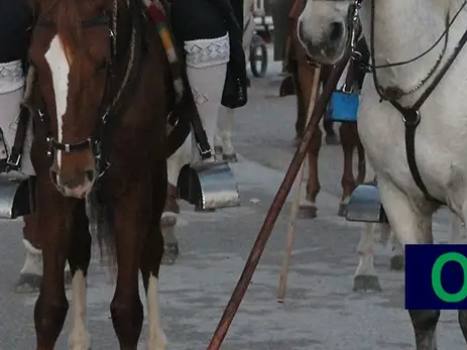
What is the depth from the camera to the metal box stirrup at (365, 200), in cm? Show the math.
Edge pixels: (344, 215), (385, 215)
Actual span across the line of sight ≈ 20.0 cm
Span in pixels = 385 - 344 = 41 px
Focal length ≈ 1540 px
Depth = focal length × actual span / span in pixels = 1540 × 20.0 / 41 = 751.2 cm
